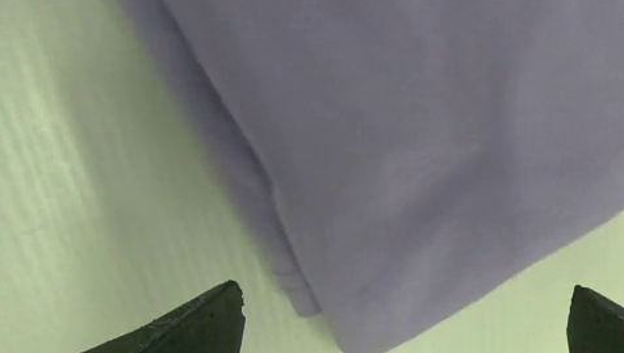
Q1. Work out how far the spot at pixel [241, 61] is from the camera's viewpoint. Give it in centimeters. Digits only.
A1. 19.6

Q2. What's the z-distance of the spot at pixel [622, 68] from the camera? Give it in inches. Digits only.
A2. 8.8

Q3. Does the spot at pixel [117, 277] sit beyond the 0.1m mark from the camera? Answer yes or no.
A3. Yes

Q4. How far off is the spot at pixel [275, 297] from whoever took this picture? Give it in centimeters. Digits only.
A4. 22.3

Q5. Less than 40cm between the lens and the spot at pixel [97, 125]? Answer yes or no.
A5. Yes

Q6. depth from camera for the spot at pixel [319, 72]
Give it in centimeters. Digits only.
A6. 20.1

